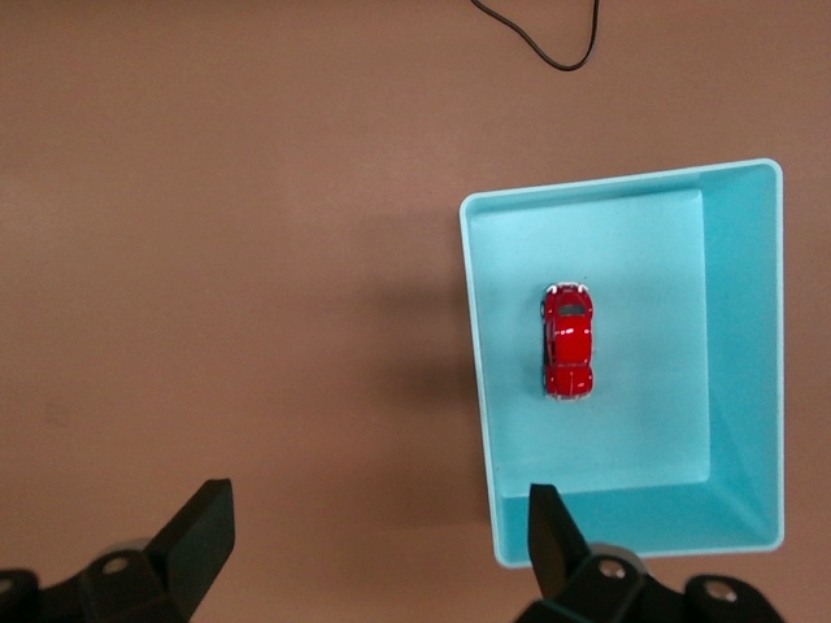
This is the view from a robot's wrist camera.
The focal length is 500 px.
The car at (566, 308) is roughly 42mm across.
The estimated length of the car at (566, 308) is 108mm.
